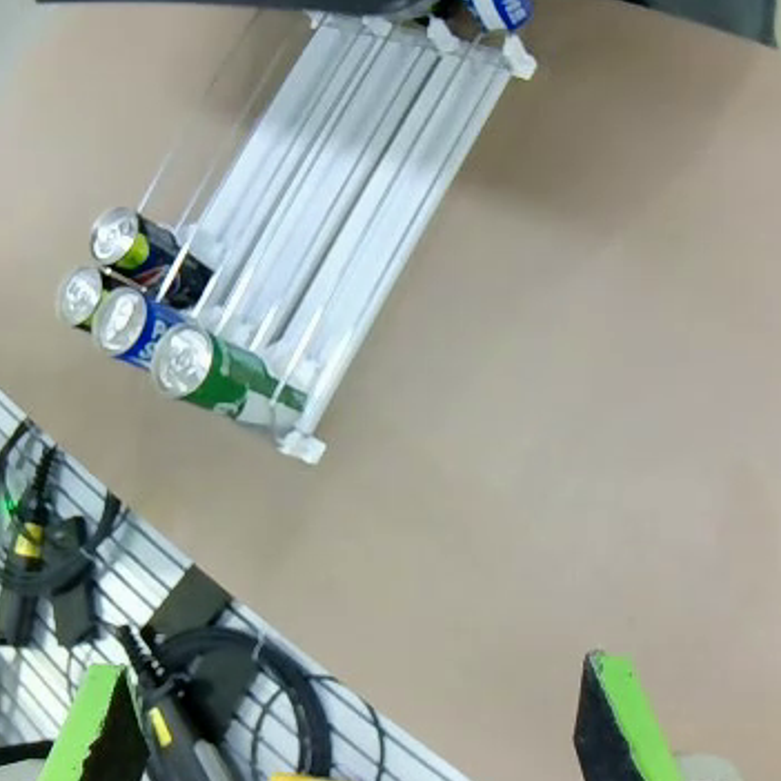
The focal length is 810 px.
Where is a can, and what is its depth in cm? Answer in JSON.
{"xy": [130, 323], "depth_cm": 55.8}
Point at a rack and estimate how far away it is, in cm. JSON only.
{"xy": [308, 214], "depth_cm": 68.0}
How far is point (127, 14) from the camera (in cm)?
87.4
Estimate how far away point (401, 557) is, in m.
0.59
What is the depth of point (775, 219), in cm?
51.7
